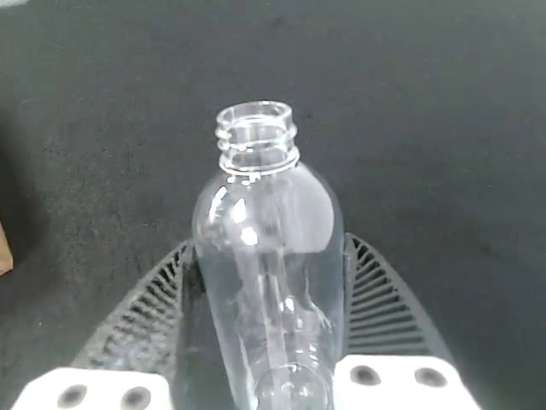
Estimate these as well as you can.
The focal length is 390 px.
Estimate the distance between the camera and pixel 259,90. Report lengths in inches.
Maybe 11.9 in.
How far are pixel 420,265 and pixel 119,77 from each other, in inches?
That's roughly 10.6 in.
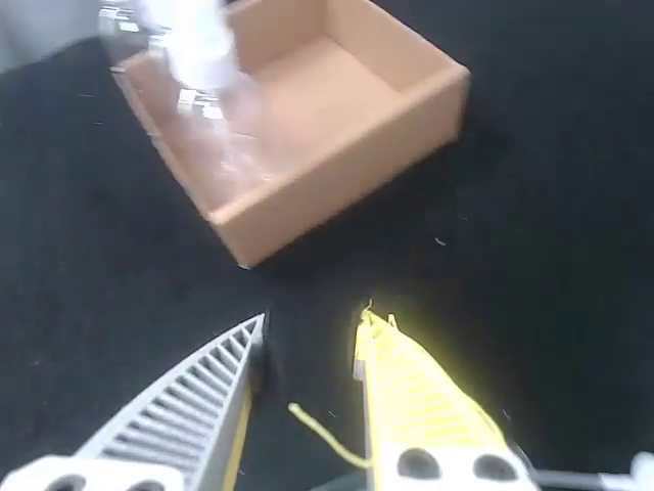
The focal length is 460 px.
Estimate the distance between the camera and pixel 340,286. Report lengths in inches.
Maybe 9.8 in.
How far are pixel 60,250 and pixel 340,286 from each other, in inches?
That's roughly 7.2 in.
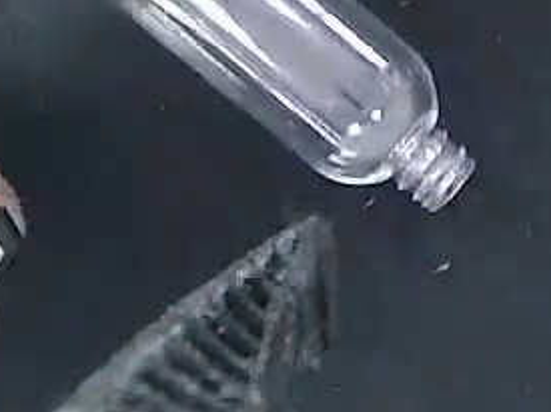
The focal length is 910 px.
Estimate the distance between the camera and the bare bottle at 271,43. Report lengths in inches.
Maybe 9.7 in.
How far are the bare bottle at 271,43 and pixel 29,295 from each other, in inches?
That's roughly 4.0 in.
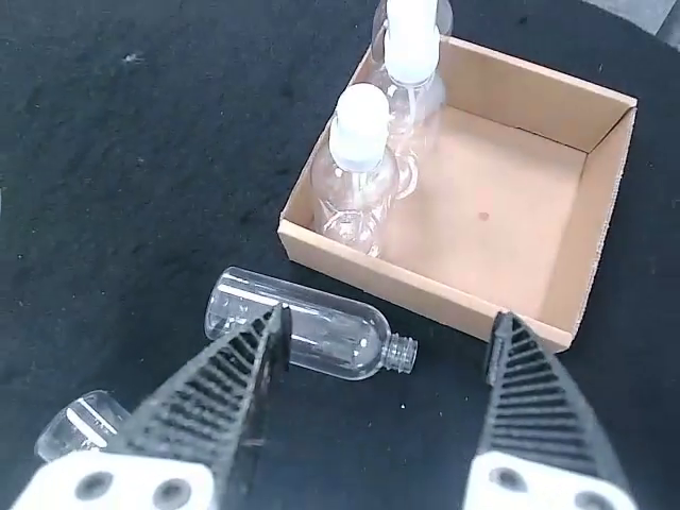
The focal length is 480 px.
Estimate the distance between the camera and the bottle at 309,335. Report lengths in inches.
Maybe 10.0 in.
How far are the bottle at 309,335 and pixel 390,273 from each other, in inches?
That's roughly 2.2 in.
